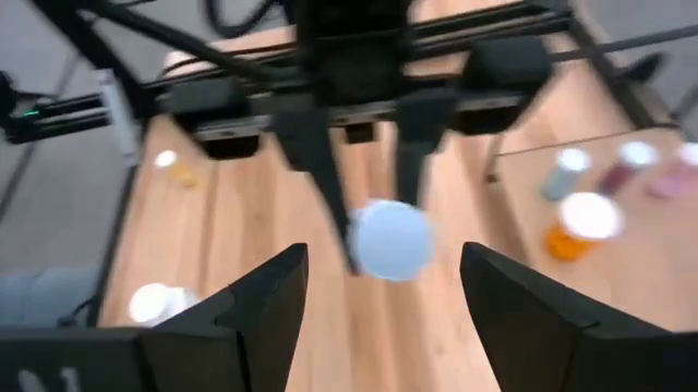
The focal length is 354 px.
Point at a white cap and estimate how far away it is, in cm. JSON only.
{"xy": [391, 239], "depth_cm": 11.4}
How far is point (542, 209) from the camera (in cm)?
37.9
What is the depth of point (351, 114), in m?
0.184
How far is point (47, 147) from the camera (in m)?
1.753
